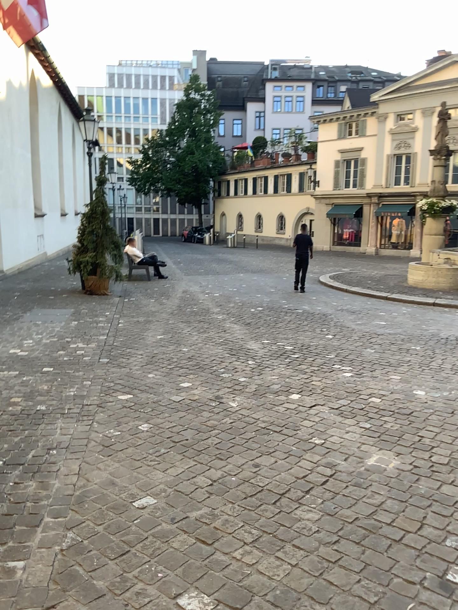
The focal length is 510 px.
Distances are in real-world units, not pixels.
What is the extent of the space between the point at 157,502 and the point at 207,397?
1.65 m

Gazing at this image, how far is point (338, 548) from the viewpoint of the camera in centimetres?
209

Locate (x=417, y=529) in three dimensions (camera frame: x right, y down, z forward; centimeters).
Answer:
(83, 101, 223)

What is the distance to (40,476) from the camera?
269 cm

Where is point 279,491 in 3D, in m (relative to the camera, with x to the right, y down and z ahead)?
(0.26, 0.97, 2.56)

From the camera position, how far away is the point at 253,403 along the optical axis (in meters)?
3.95

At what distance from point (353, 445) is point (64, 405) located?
2122 millimetres

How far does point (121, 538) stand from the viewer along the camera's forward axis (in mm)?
2135

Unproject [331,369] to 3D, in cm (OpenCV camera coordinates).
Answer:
(100, 68, 489)

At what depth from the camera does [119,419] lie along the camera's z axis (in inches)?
140

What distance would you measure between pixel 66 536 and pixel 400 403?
2.71 m

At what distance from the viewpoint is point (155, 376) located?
4625 millimetres

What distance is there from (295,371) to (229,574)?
9.79 ft

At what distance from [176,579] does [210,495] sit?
63cm

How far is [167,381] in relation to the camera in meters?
4.49

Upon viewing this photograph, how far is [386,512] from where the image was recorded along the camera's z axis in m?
2.37

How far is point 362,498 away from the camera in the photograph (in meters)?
2.49
